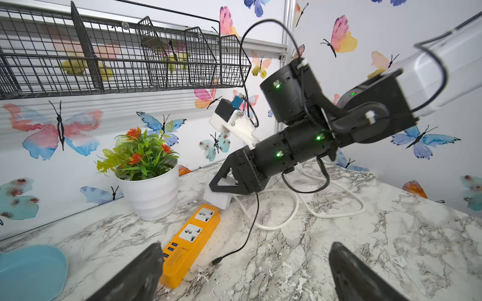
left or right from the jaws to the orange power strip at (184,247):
Left
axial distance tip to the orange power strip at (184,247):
0.14 m
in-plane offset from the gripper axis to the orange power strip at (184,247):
0.10 m left; 0.19 m down
